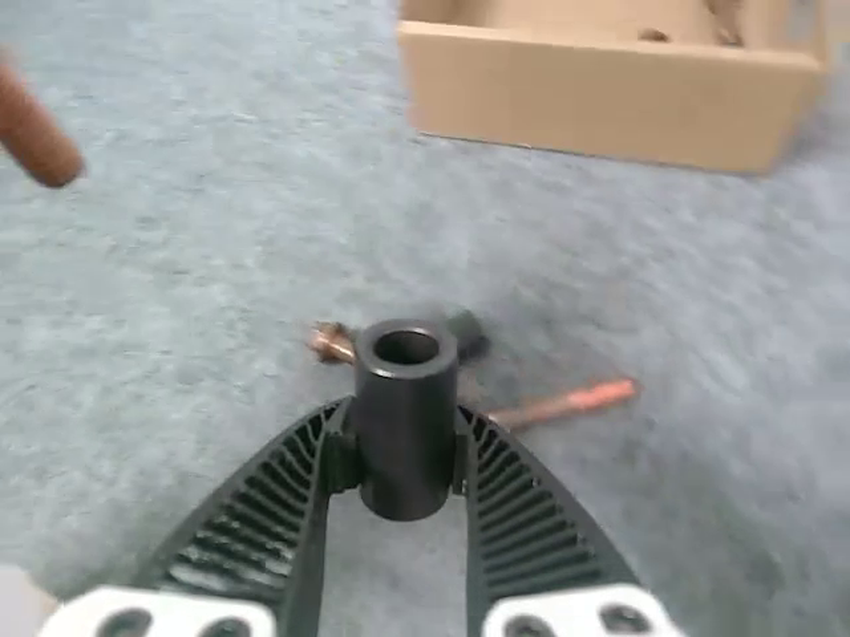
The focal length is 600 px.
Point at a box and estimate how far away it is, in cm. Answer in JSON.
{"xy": [541, 73], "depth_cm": 28.2}
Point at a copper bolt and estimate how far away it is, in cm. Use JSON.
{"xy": [33, 138], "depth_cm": 11.8}
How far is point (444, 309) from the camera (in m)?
0.287
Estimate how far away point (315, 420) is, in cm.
12.3
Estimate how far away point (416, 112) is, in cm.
32.7
